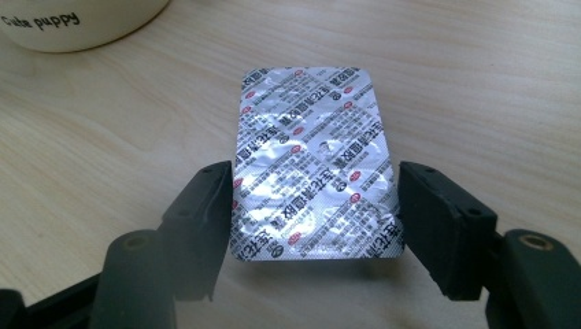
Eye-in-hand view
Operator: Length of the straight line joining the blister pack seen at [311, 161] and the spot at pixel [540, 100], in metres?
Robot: approx. 0.130 metres
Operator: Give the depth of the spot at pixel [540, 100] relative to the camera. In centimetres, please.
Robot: approx. 14.3 centimetres
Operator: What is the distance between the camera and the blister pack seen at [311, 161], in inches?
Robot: approx. 3.6 inches
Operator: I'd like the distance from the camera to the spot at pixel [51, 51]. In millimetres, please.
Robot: approx. 194 millimetres
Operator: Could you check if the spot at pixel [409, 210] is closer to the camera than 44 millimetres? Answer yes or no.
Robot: no
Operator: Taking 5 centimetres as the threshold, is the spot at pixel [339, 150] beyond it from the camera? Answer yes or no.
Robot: yes
